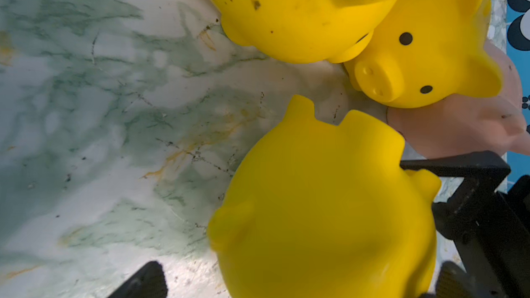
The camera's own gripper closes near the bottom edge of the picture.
camera-to-pink pig at [459, 125] distance - 23.1 centimeters
the pink pig at [459, 125] sideways correction - right 13.4 centimeters
wrist-cam end effector alignment to the yellow pig at [322, 230] - right 1.1 centimeters / up 0.1 centimeters
gripper approach distance the yellow pig at [322, 230] - 1.8 centimeters
